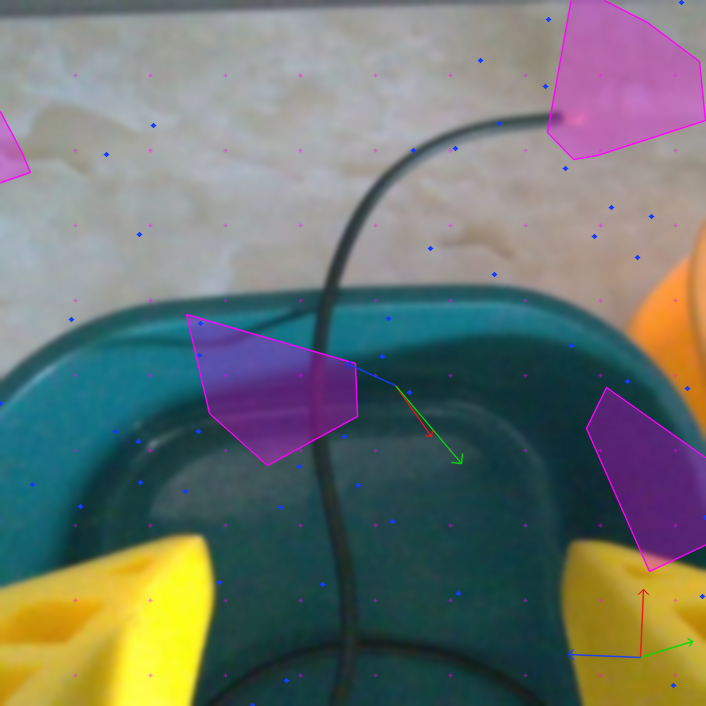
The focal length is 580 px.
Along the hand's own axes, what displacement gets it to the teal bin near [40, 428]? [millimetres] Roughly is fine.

That's 76mm left, 3mm up and 36mm forward.

